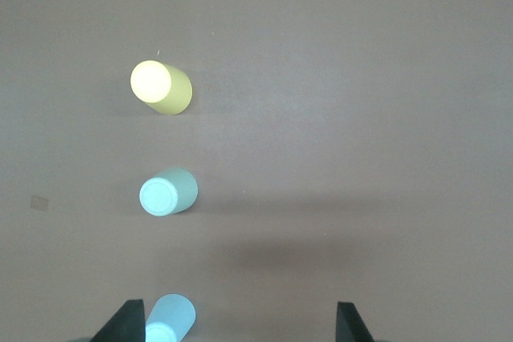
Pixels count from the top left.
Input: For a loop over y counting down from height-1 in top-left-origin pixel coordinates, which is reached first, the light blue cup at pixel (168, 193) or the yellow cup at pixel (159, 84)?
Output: the light blue cup
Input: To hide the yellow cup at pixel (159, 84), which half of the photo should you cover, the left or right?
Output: left
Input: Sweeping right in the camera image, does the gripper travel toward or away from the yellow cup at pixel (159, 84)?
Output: away from
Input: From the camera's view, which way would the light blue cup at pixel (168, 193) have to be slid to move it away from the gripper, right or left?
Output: left
